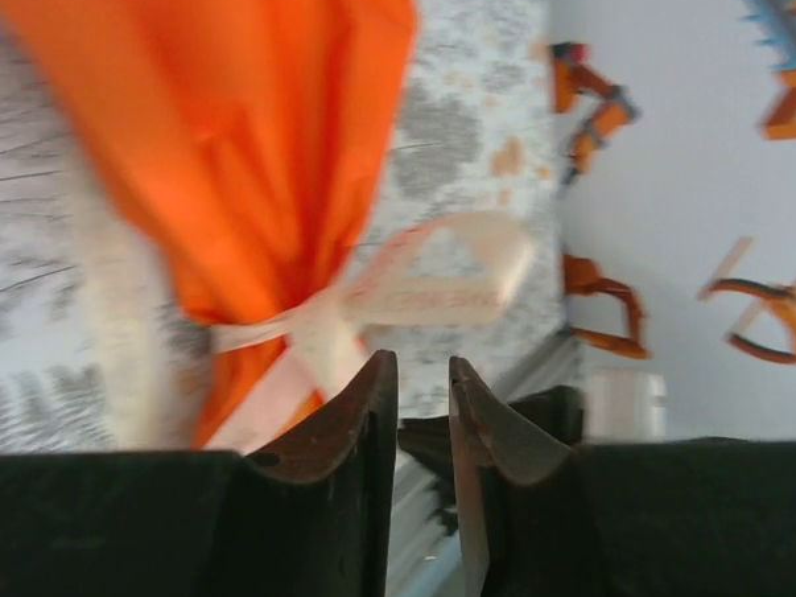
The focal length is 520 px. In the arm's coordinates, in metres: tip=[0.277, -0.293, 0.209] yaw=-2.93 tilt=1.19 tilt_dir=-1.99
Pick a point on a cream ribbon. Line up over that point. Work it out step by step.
Cream ribbon: pixel (324, 355)
Where the gripper would land: (108, 330)
Offset right in the picture ≈ 0.075 m
Offset up in the picture ≈ -0.015 m
Picture right, in the arm's axes = (cos(yaw), sin(yaw)) = (cos(-2.93), sin(-2.93)) = (-0.978, -0.210)
Picture up, in the arm's axes = (-sin(yaw), cos(yaw)) = (0.210, -0.978)
Move = offset right × picture right + offset up × picture up = 0.075 × (-0.978, -0.210) + (-0.015) × (0.210, -0.978) = (-0.076, -0.001) m
Goal = tip + move = (0.277, -0.293) + (-0.076, -0.001) = (0.201, -0.294) m
Distance to move = √((-0.076)² + (-0.001)²) = 0.076 m
Lined up already (within 0.02 m)? 0.076 ≥ 0.02, so no
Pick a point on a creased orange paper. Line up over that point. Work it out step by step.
Creased orange paper: pixel (230, 105)
Where the gripper would land: (108, 330)
Offset right in the picture ≈ 0.035 m
Offset up in the picture ≈ 0.113 m
Picture right, in the arm's axes = (cos(yaw), sin(yaw)) = (cos(-2.93), sin(-2.93)) = (-0.978, -0.210)
Picture up, in the arm's axes = (-sin(yaw), cos(yaw)) = (0.210, -0.978)
Move = offset right × picture right + offset up × picture up = 0.035 × (-0.978, -0.210) + 0.113 × (0.210, -0.978) = (-0.011, -0.118) m
Goal = tip + move = (0.277, -0.293) + (-0.011, -0.118) = (0.266, -0.411) m
Distance to move = √((-0.011)² + (-0.118)²) = 0.119 m
Lined up already (within 0.02 m)? 0.119 ≥ 0.02, so no
